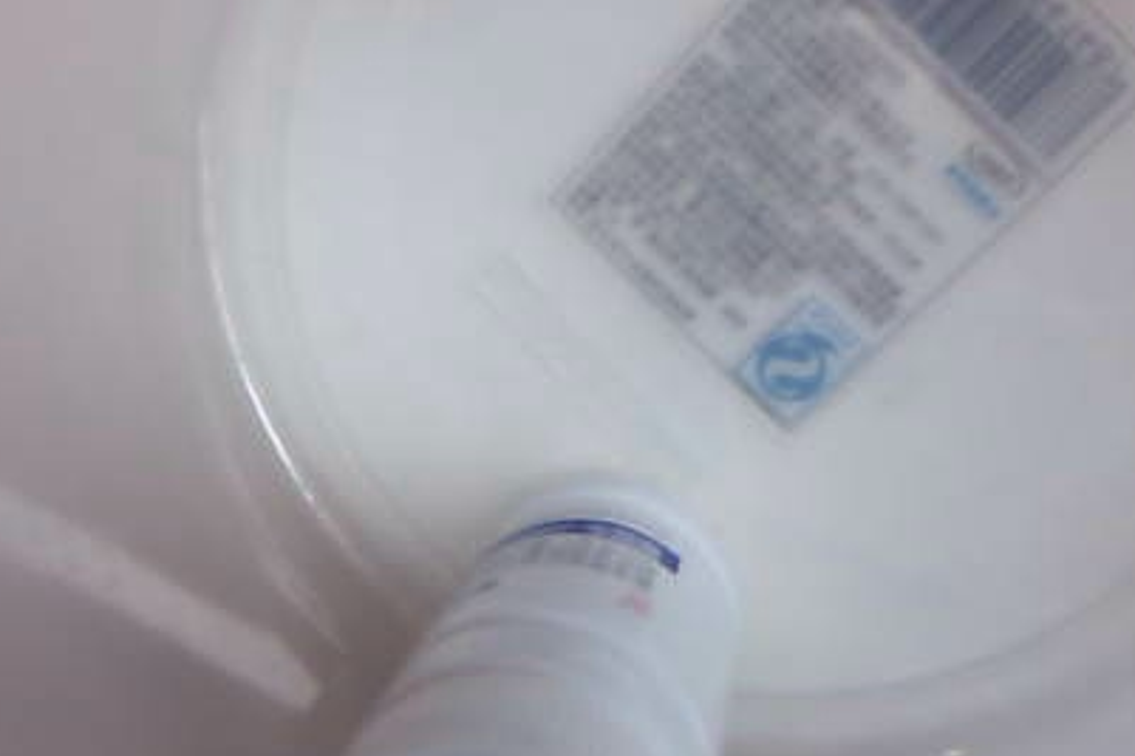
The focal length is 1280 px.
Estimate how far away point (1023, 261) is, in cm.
15.3
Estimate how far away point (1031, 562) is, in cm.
16.0
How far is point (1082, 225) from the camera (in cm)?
15.1
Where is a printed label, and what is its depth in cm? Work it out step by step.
Position in the image: (907, 80)
Opposite edges: (725, 12), (975, 254)
Apparent size = √((975 − 725)² + (254 − 12)²) = 348 px
Physical size ≈ 4.1 cm
Distance = focal length × physical size ÷ apparent size = 1280 × 4.1 ÷ 348 = 15.1 cm
